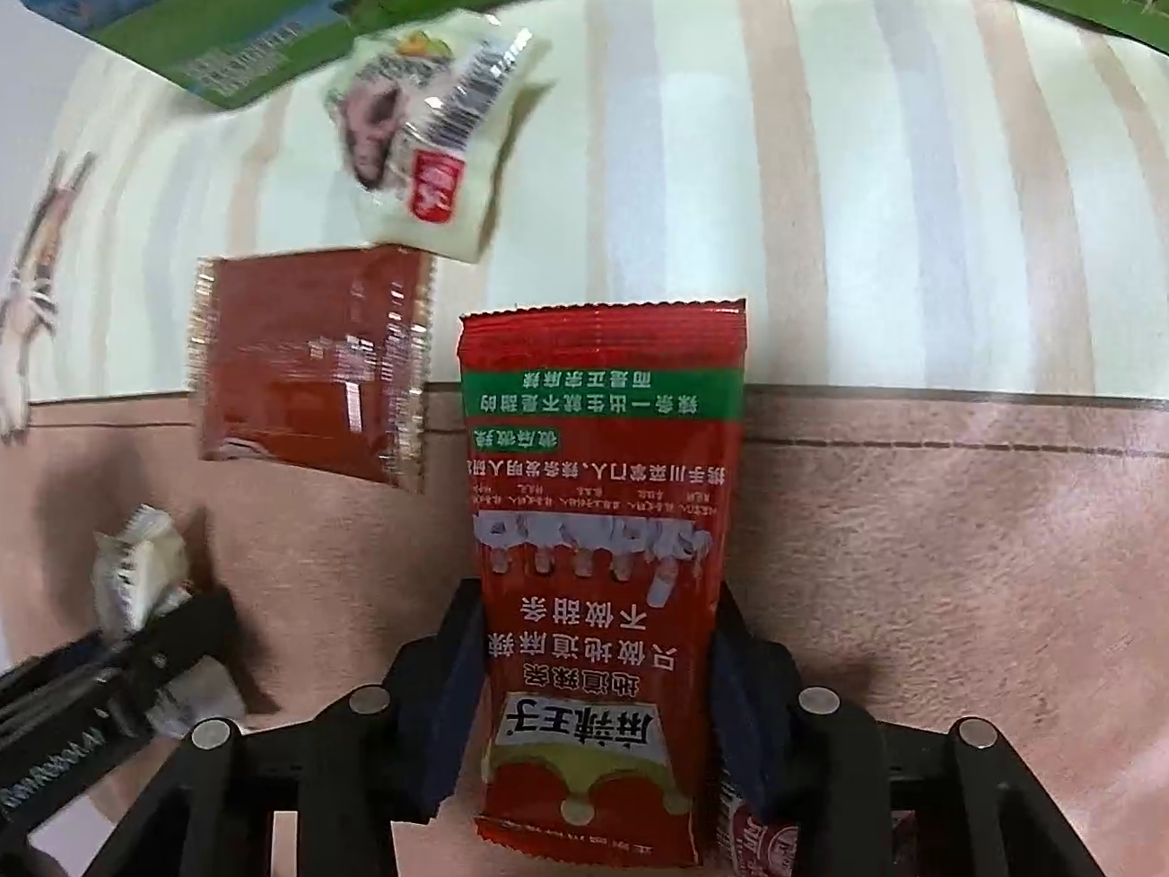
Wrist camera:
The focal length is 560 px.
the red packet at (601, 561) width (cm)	4.2
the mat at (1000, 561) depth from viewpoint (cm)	10.3
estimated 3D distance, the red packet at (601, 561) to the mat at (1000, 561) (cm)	9.4
